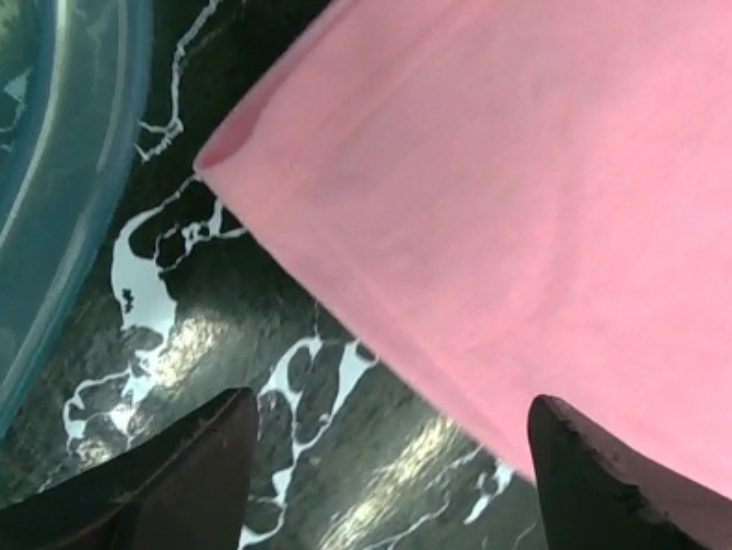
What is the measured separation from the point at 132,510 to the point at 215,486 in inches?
1.35

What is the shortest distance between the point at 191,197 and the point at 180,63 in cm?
3.2

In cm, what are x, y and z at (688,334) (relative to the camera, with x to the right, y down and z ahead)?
(10.6, 1.9, 23.0)

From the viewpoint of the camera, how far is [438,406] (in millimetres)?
221

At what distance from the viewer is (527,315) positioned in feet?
0.712

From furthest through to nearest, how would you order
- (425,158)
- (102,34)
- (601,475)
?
(425,158), (102,34), (601,475)

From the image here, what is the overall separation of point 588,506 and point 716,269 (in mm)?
148

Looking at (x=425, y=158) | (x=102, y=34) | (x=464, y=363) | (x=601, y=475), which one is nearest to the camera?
(x=601, y=475)

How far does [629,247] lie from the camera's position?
0.217m

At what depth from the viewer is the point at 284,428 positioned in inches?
8.40

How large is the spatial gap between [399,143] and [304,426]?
0.087 m

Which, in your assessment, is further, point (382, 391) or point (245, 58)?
point (382, 391)

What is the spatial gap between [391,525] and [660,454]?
97 mm

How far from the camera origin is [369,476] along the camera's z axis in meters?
0.224

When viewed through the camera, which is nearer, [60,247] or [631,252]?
[60,247]

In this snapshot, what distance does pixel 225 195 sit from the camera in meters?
0.190

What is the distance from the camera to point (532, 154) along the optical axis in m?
0.203

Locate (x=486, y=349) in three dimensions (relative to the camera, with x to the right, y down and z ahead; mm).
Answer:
(37, 23, 218)

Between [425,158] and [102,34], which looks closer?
[102,34]

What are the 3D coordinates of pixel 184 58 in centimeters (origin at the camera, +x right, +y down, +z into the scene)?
(-4.4, -5.2, 18.0)

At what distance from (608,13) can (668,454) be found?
0.481 ft

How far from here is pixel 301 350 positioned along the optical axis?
207mm

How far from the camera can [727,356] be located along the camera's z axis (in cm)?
23.6
